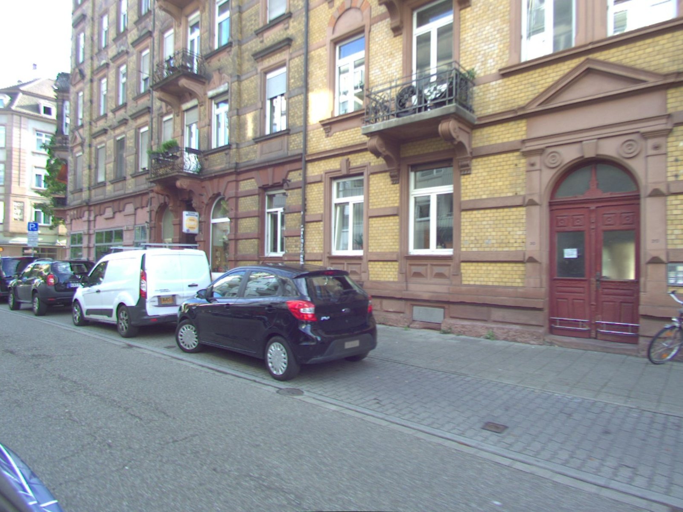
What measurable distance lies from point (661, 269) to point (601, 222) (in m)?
1.22

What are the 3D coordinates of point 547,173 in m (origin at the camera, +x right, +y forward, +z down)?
(3.84, 7.86, -1.51)

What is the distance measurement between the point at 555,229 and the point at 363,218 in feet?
16.7

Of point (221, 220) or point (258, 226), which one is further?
point (221, 220)

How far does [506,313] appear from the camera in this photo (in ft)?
27.1

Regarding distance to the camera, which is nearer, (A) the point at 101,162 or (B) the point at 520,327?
(B) the point at 520,327

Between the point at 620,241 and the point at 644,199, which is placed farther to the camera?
the point at 620,241

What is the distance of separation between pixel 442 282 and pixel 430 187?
9.14 feet

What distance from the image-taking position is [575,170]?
786cm

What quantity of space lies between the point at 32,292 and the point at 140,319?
22.7ft

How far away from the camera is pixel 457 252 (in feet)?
29.7

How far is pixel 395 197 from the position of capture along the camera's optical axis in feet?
33.3

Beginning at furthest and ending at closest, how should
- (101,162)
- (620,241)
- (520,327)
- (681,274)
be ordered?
(101,162), (520,327), (620,241), (681,274)

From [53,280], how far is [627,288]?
14.4 meters

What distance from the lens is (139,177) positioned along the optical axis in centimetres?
1915

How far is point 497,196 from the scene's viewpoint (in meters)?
8.53

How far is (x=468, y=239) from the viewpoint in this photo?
8959 mm

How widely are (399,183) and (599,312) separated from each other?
16.1 feet

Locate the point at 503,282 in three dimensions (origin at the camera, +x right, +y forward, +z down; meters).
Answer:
(3.21, 8.38, 0.51)

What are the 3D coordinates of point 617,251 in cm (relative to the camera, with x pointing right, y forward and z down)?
(487, 739, -8)

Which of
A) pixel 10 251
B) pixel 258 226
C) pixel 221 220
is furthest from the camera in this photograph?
pixel 10 251

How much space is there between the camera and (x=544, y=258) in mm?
7916

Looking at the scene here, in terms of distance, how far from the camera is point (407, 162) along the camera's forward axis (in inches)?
393
